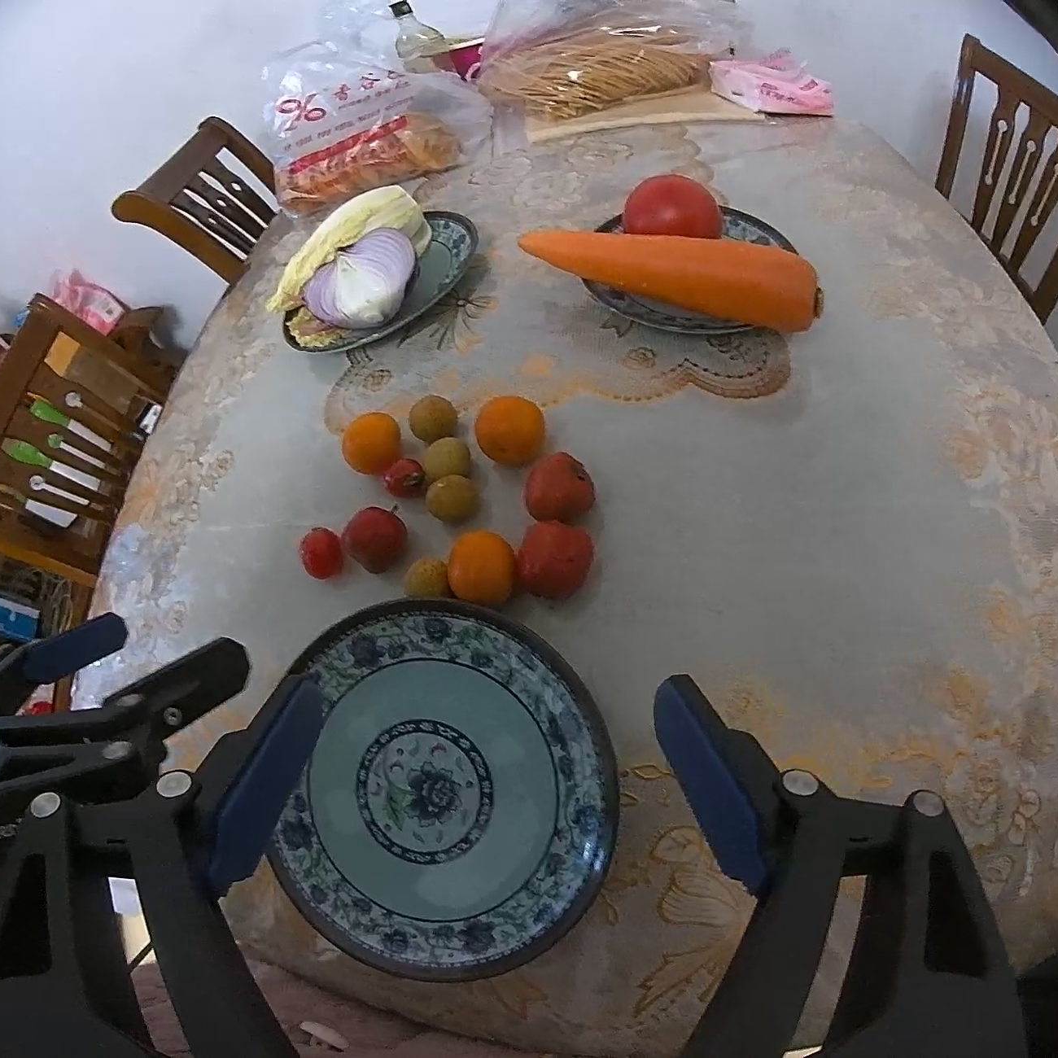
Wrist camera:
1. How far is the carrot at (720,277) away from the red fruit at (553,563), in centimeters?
Around 16.6 centimeters.
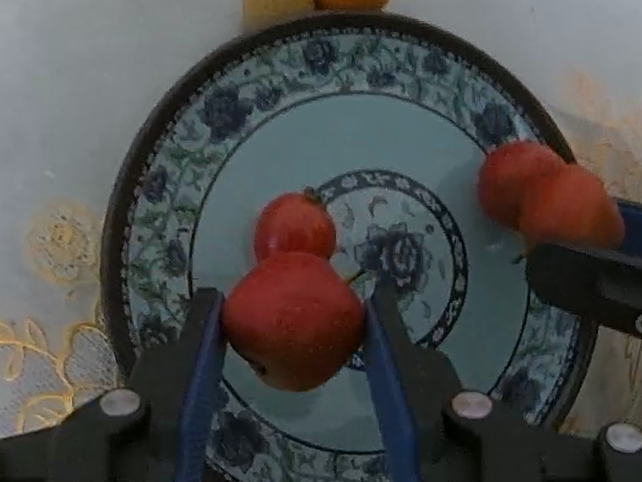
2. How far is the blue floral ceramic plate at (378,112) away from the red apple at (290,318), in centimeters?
Around 9.9 centimeters.
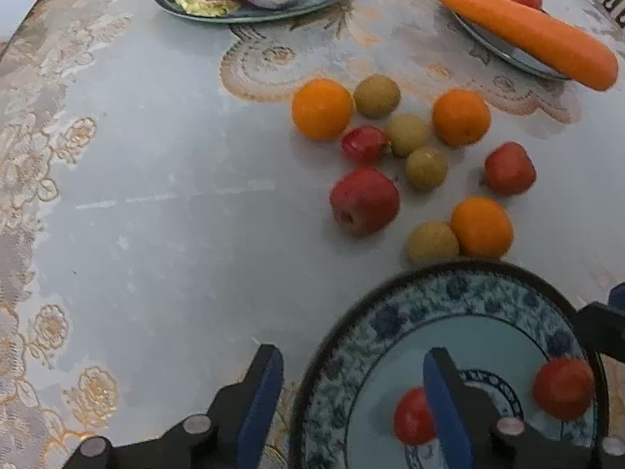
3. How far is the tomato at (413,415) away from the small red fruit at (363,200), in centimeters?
Around 9.7 centimeters.
